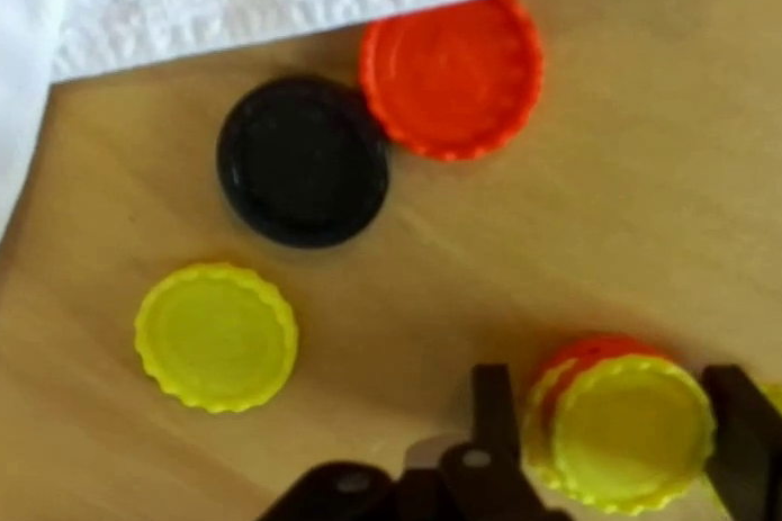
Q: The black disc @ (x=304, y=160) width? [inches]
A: My estimate is 1.2 in.
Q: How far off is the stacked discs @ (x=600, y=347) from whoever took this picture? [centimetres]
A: Estimated at 16.3 cm.
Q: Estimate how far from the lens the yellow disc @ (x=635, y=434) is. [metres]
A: I'd estimate 0.156 m.
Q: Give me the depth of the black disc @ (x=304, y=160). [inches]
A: The black disc @ (x=304, y=160) sits about 5.9 in away.
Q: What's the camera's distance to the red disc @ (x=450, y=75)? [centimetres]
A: About 14.4 cm.
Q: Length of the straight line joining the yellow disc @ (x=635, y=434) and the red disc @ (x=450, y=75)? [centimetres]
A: 7.4 cm
